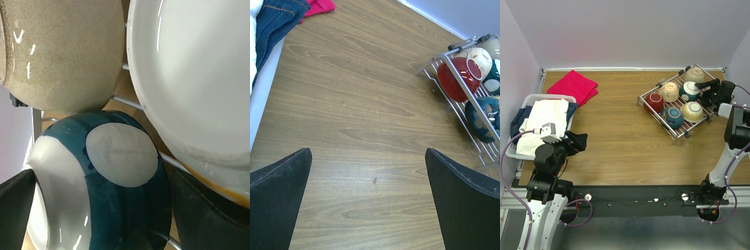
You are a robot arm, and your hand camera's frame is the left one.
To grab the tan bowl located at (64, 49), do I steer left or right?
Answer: left
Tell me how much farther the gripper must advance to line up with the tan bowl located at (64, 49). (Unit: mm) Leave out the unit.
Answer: 52
